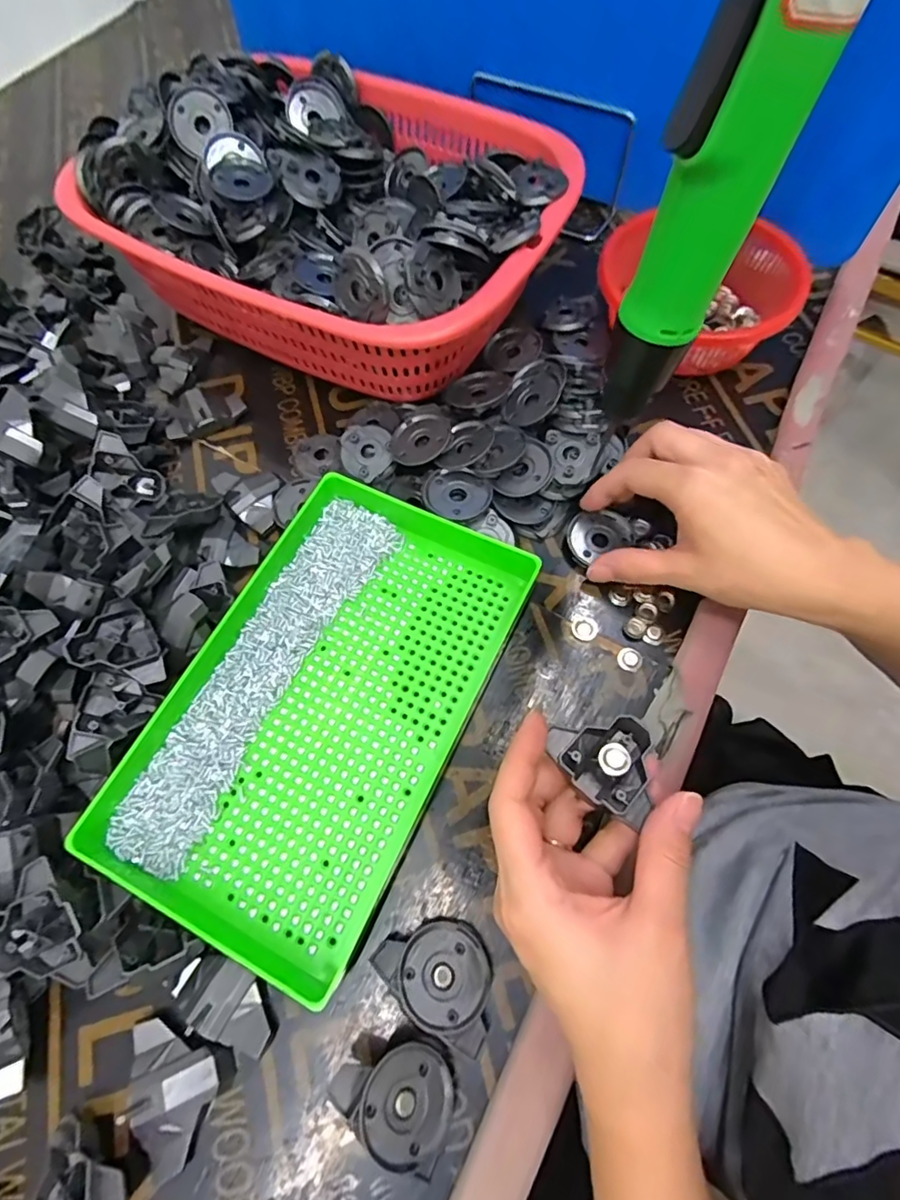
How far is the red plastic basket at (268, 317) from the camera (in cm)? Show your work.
Opposite edges: (69, 158), (506, 318)
True size: about 34.6 cm
Apparent size = sqrt((506 - 69)^2 + (318 - 158)^2) = 465 px
Focal length: about 560 px
Depth = focal length * true size / apparent size = 560 * 34.6 / 465 = 41.7 cm
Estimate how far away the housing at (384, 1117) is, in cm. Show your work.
Opposite edges: (416, 1038), (416, 1175)
True size: about 6.0 cm
Apparent size = 1175 - 1038 = 137 px
Depth = focal length * true size / apparent size = 560 * 6.0 / 137 = 24.5 cm
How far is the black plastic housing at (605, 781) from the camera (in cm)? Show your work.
Opposite edges: (630, 717), (630, 828)
True size: about 5.3 cm
Apparent size = 828 - 717 = 111 px
Depth = focal length * true size / apparent size = 560 * 5.3 / 111 = 26.7 cm
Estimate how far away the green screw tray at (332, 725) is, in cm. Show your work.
Opposite edges: (461, 525), (196, 936)
True size: about 27.2 cm
Apparent size = sqrt((461 - 196)^2 + (936 - 525)^2) = 489 px
Depth = focal length * true size / apparent size = 560 * 27.2 / 489 = 31.1 cm
